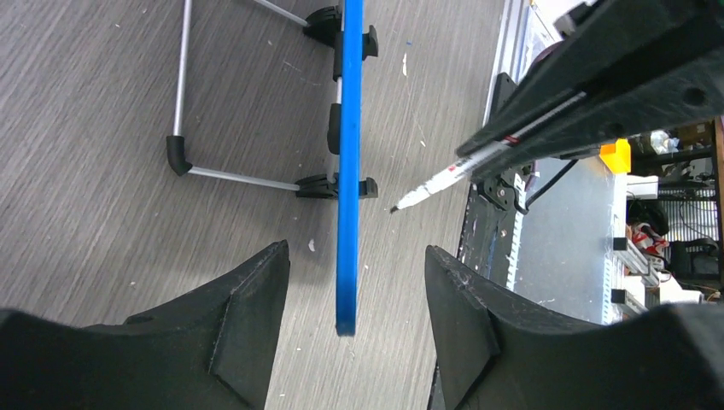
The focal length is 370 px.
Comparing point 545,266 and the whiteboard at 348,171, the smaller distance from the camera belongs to the whiteboard at 348,171.
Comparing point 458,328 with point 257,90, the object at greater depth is point 257,90.
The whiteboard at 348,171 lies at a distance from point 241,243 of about 7 inches.
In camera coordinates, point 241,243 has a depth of 11 inches.
